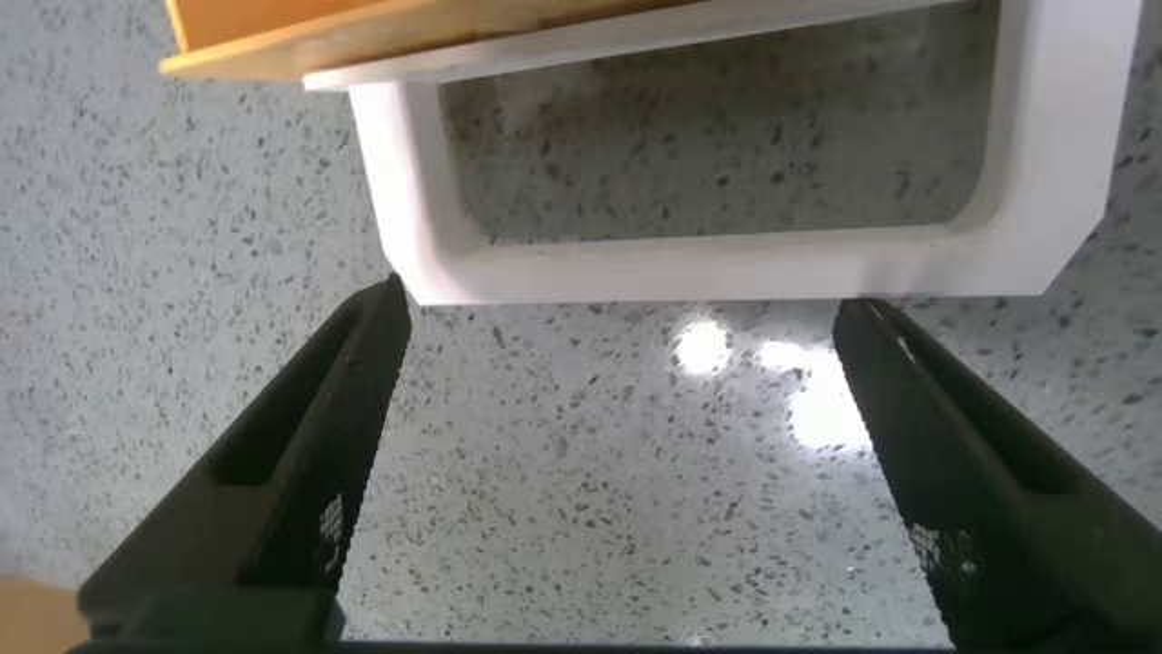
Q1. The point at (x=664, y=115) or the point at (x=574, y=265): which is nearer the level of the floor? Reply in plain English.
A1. The point at (x=664, y=115) is lower.

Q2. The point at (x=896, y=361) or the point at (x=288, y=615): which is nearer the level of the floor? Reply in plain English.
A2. The point at (x=896, y=361) is lower.

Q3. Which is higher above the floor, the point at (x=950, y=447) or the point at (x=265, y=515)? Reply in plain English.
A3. It's the point at (x=265, y=515).

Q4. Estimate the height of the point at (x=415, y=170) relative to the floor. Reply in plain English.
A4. Its height is 34 millimetres.

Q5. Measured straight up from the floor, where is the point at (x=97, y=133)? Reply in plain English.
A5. Its height is 0 millimetres.

